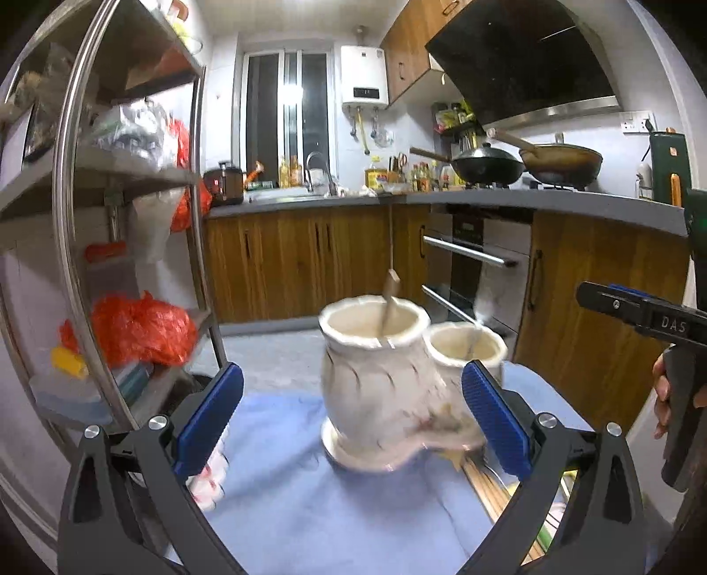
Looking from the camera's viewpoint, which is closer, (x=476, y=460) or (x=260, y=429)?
(x=476, y=460)

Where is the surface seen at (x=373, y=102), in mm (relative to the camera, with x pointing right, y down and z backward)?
(173, -1380, -1661)

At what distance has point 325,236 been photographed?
4.953ft

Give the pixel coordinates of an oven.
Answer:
(477, 266)

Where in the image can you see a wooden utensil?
(391,292)

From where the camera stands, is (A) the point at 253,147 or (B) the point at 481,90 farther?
(A) the point at 253,147

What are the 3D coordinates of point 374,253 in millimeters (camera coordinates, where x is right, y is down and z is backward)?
(140, -217, -1589)

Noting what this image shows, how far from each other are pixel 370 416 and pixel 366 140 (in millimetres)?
2098

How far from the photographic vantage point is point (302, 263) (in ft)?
5.025

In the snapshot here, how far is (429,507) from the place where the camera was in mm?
173

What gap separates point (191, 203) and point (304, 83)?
1.827 m

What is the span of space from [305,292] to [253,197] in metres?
0.827

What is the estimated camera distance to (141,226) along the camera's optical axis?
69.7 cm

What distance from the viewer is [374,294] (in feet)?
5.475

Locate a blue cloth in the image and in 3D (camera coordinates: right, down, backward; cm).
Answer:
[309, 500], at (-3.5, 18.5, -18.6)

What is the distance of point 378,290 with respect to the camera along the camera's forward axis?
5.469ft

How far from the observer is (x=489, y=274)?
73.3 centimetres

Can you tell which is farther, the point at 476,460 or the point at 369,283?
the point at 369,283

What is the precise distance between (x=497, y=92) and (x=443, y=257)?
0.908m

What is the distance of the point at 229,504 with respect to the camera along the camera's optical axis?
16.7 centimetres

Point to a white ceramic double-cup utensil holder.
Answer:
[389,389]
